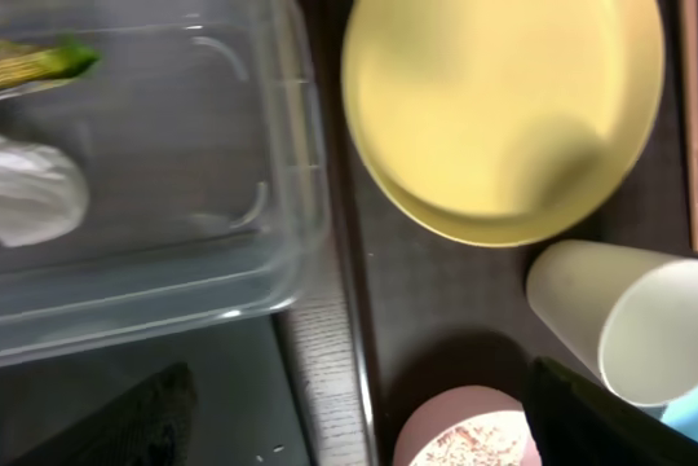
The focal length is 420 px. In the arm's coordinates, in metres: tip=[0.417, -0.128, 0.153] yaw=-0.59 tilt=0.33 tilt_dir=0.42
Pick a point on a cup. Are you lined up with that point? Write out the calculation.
Cup: at (615, 303)
Spot straight below the gripper: (306, 244)
Error right in the image ≈ 0.136 m
Error up in the image ≈ -0.014 m
Image right, in the arm's axes = (cos(yaw), sin(yaw)) = (cos(-0.59), sin(-0.59)) = (0.831, -0.556)
Image up, in the arm's axes = (-sin(yaw), cos(yaw)) = (0.556, 0.831)
Move = error right × image right + error up × image up = 0.136 × (0.831, -0.556) + (-0.014) × (0.556, 0.831) = (0.105, -0.087) m
Goal = tip + move = (0.417, -0.128) + (0.105, -0.087) = (0.522, -0.215) m
Distance to move = √(0.105² + (-0.087)²) = 0.136 m
Lined up (within 0.02 m)? 0.136 ≥ 0.02, so no
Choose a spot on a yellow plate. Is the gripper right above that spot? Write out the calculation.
Yellow plate: at (503, 88)
Spot straight below the gripper: (306, 244)
Error right in the image ≈ 0.115 m
Error up in the image ≈ 0.091 m
Image right, in the arm's axes = (cos(yaw), sin(yaw)) = (cos(-0.59), sin(-0.59)) = (0.831, -0.556)
Image up, in the arm's axes = (-sin(yaw), cos(yaw)) = (0.556, 0.831)
Move = error right × image right + error up × image up = 0.115 × (0.831, -0.556) + 0.091 × (0.556, 0.831) = (0.146, 0.012) m
Goal = tip + move = (0.417, -0.128) + (0.146, 0.012) = (0.563, -0.116) m
Distance to move = √(0.146² + 0.012²) = 0.146 m
Lined up (within 0.02 m)? 0.146 ≥ 0.02, so no
